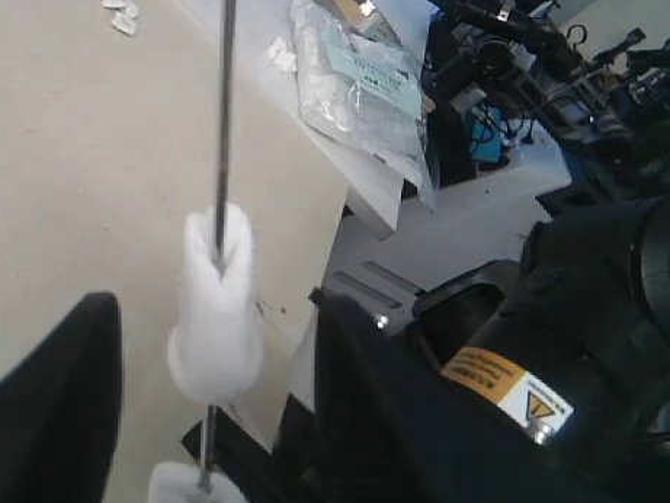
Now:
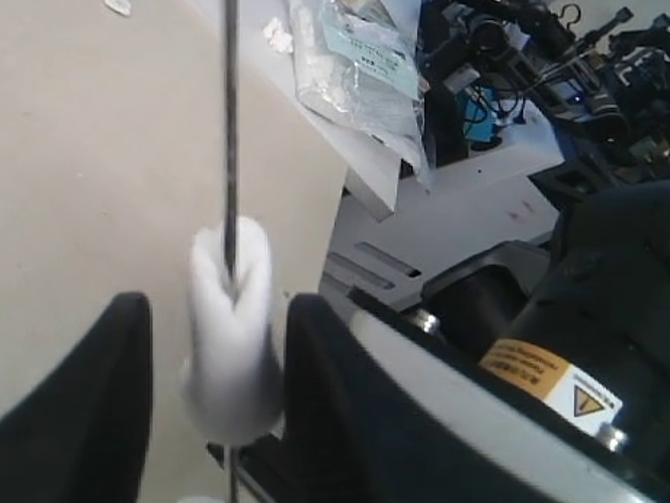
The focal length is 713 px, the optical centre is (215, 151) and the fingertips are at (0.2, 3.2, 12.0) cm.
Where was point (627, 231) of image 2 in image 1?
[586, 248]
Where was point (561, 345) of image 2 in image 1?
[519, 354]
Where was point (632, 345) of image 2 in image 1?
[587, 355]
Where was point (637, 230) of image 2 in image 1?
[595, 246]
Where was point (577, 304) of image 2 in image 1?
[537, 316]
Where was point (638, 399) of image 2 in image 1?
[588, 405]
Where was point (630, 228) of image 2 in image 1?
[589, 245]
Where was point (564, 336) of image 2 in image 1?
[523, 346]
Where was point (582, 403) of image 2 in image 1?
[534, 408]
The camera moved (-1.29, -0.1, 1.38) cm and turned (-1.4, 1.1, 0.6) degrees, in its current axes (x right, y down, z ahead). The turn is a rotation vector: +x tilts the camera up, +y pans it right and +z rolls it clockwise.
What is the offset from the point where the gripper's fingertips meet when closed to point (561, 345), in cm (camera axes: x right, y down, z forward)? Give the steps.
In image 1: (519, 354)
Lens distortion: small
Without the rotation = (519, 354) rotated by (1.4, -1.1, -0.6) degrees = (503, 331)
Shift in x = 503 - 561 = -58 px
Pixels from centre = 503 - 215 = 288 px
Depth = (focal length * move right - pixels from centre * move ahead) / shift = (713 * (-1.29) - 288 * 1.38) / (-58) = (-919.77 - 397.44) / (-58) = -1317.21 / (-58) = 22.7 cm
Right of the camera: about 10.9 cm
Down from the camera: about 6.1 cm
Offset = (right, down, depth) - fingertips = (10.9, 6.1, 22.7) - (0.2, 3.2, 12.0) = (10.7, 2.9, 10.7) cm
Is that point where the fingertips would close? no
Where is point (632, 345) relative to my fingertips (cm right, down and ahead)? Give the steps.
In image 1: (587, 355)
Lens distortion: small
Without the rotation = (587, 355) rotated by (1.4, -1.1, -0.6) degrees = (569, 331)
Shift in x = 569 - 632 = -63 px
Pixels from centre = 569 - 215 = 354 px
Depth = (focal length * move right - pixels from centre * move ahead) / shift = (713 * (-1.29) - 354 * 1.38) / (-63) = (-919.77 - 488.52) / (-63) = -1408.29 / (-63) = 22.4 cm
Right of the camera: about 12.9 cm
Down from the camera: about 6.0 cm
Offset = (right, down, depth) - fingertips = (12.9, 6.0, 22.4) - (0.2, 3.2, 12.0) = (12.7, 2.8, 10.4) cm
Is that point where the fingertips would close? no
